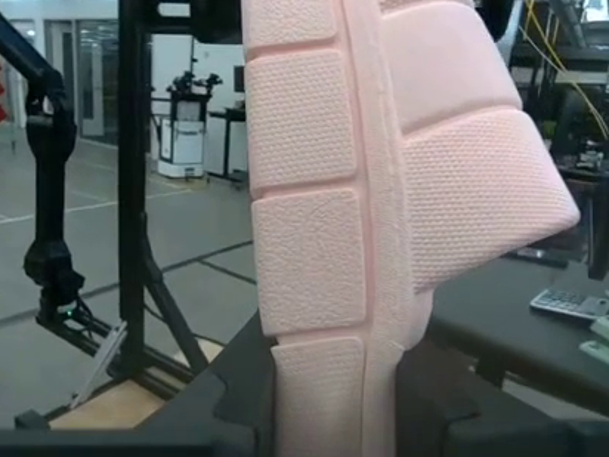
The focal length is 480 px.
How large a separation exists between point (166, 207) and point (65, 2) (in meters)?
2.66

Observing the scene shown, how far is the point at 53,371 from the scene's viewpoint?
213.0 cm

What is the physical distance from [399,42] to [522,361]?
30.56 inches

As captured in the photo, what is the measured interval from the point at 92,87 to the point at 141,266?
17.593 feet

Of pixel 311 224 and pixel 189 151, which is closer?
pixel 311 224

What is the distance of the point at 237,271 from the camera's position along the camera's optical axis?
135.59 inches

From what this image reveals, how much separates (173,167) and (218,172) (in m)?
0.59

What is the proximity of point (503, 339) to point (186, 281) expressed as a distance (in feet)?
8.67

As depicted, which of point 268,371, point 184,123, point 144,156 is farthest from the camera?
point 184,123

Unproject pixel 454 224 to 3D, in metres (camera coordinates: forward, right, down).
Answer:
(0.087, 0.026, -0.001)

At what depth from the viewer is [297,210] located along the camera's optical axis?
0.09m

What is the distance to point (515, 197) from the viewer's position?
8.8 cm

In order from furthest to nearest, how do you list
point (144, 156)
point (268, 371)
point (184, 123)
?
1. point (184, 123)
2. point (144, 156)
3. point (268, 371)

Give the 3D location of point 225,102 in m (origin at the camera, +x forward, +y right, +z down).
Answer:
(5.930, -0.997, -1.566)

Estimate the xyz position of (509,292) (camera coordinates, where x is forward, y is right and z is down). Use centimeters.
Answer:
(96.6, 40.3, 12.6)

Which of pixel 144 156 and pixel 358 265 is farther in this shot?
pixel 144 156

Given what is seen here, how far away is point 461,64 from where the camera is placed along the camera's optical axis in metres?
0.09

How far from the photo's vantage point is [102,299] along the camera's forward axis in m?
2.86

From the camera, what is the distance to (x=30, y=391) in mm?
1979

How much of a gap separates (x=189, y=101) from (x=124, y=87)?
548.0cm

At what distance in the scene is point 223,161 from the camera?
240.92 inches

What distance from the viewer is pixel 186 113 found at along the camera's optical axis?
586.7 centimetres

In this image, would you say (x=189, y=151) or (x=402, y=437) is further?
(x=189, y=151)
